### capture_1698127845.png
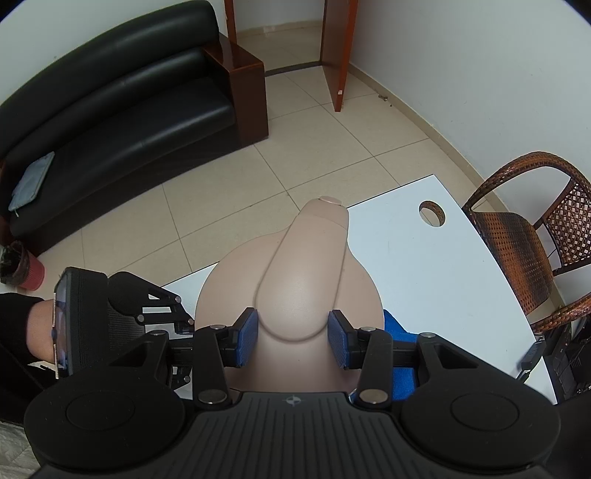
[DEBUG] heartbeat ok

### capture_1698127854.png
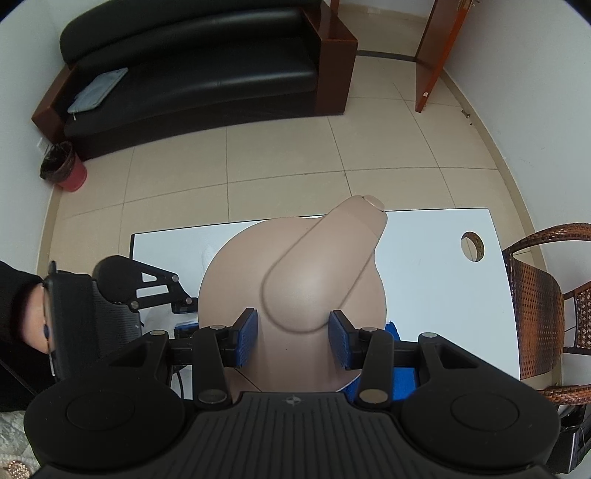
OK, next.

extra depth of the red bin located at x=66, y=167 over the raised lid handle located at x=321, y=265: 1.02 metres
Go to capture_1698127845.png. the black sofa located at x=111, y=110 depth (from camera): 1.24 metres
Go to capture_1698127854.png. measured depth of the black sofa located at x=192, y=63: 1.22 metres
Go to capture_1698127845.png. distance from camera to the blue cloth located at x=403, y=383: 0.32 metres
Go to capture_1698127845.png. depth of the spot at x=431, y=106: 1.57 metres
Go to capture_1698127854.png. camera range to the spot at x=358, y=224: 0.21 metres
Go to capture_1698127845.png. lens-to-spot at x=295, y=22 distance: 2.54 metres
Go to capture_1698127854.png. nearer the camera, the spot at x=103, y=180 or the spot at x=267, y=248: the spot at x=267, y=248
